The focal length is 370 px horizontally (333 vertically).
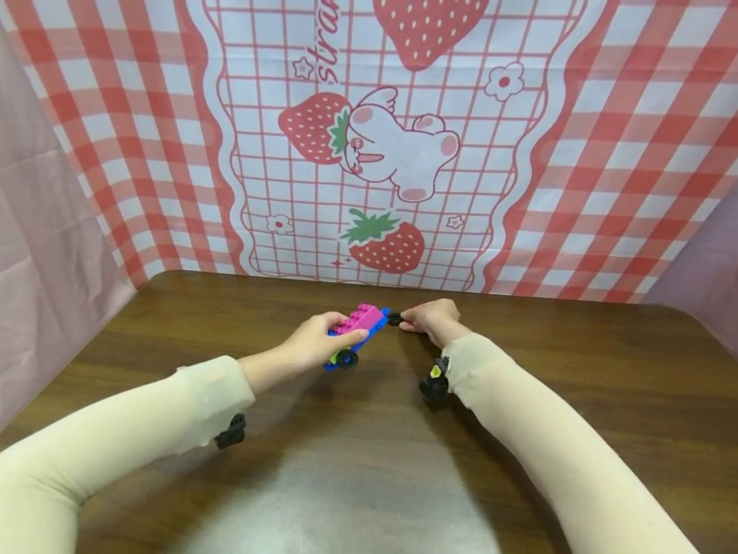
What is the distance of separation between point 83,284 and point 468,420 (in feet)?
2.04

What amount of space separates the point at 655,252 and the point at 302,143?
0.59 meters

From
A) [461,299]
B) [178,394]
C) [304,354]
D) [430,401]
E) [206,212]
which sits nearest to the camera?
[178,394]

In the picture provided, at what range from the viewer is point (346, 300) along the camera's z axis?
0.73 meters

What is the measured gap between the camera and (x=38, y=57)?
1.380 feet

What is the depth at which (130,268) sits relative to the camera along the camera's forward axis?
2.183ft

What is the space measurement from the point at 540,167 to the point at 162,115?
21.70 inches

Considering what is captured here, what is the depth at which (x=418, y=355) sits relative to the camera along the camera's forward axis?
0.60m

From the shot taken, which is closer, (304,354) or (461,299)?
(304,354)

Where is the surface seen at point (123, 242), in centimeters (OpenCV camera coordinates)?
(-44.5, -7.0, 62.9)

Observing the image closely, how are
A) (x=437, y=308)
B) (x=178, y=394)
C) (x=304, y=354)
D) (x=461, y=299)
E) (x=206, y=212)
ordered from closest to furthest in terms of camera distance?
(x=178, y=394)
(x=304, y=354)
(x=437, y=308)
(x=206, y=212)
(x=461, y=299)

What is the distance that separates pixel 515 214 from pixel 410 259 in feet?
0.60

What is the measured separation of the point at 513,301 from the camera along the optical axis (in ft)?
2.41

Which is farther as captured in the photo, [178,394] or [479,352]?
[479,352]

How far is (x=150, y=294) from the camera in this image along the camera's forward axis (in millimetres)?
686

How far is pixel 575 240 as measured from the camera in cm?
64.5

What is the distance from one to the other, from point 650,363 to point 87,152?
898mm

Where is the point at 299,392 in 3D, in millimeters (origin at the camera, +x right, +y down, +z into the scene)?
(-100, 181, 523)

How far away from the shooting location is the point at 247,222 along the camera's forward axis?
2.104 ft

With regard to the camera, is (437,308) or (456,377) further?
(437,308)

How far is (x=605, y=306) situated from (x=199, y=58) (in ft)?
2.55

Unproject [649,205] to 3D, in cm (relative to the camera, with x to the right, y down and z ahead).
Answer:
(41.0, -11.8, 60.6)

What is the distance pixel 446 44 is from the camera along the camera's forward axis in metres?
0.44
